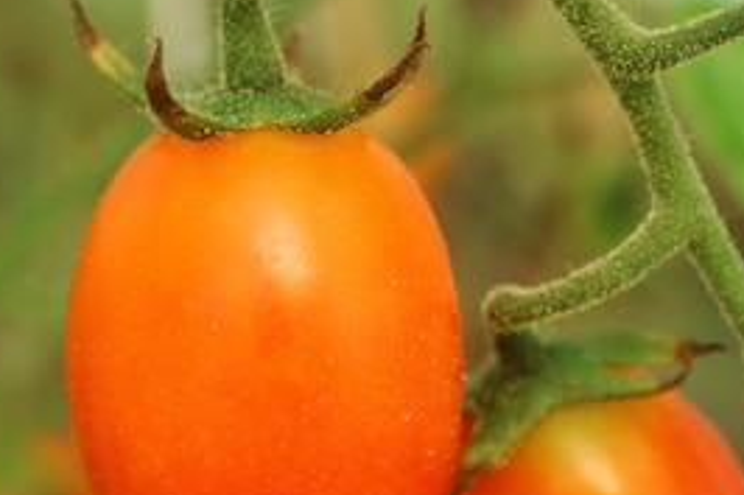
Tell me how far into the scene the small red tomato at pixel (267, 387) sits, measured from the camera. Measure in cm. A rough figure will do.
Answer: That's 19 cm.
